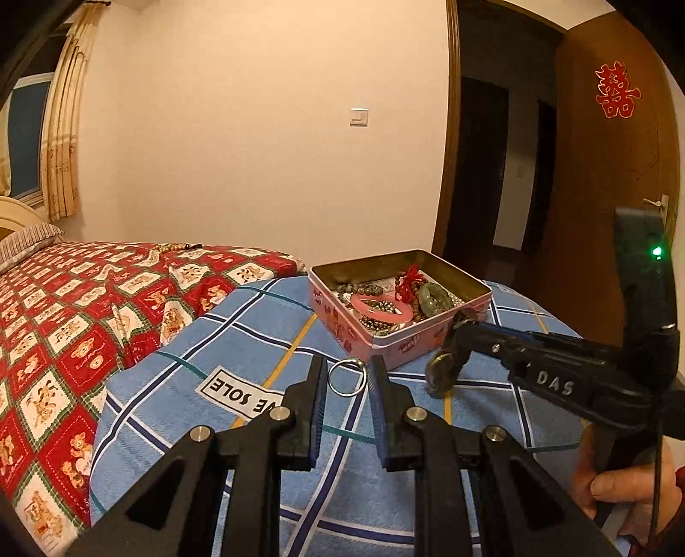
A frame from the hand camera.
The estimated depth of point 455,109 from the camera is 97.7 cm.
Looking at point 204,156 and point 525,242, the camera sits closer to point 204,156.
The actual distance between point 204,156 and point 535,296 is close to 228.9 cm.
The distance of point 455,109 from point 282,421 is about 143.4 cm.
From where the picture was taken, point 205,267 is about 41.6 cm away.
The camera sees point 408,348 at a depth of 24.6 cm.
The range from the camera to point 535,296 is 143.9 cm.
